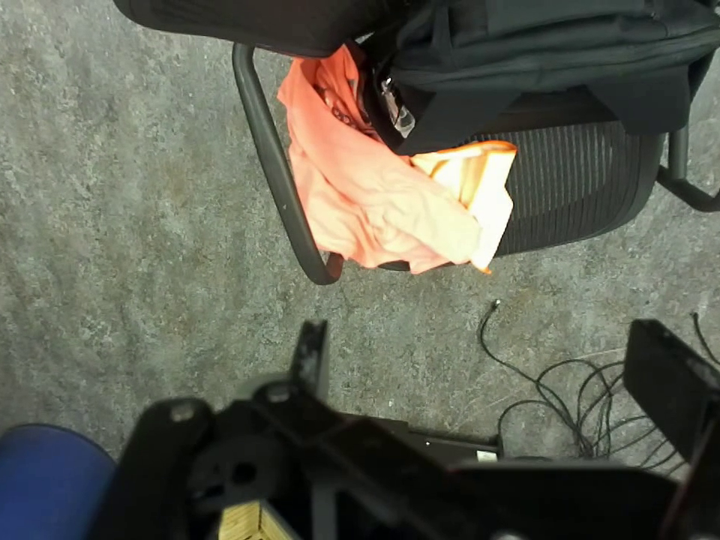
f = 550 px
Of the black backpack @ column 544, row 64 and the point at column 536, row 326, the camera is closer to the black backpack @ column 544, row 64.
In this image, the depth of the pale yellow-orange cloth @ column 490, row 199 is roughly 35.1 inches.
Looking at the black seat @ column 563, row 184 and the point at column 396, row 503, the one further back is the black seat @ column 563, row 184.
In the depth comparison of the salmon cloth @ column 372, row 191 and the point at column 475, row 466, the closer one is the point at column 475, row 466.
The point at column 332, row 454 sits 3.5 inches from the camera.
The z-distance from the camera to the point at column 165, row 238 is 61.9 inches.
In camera coordinates, the point at column 490, row 214 has a depth of 35.8 inches.
The camera is separated from the point at column 662, row 508 by 3.2 inches.
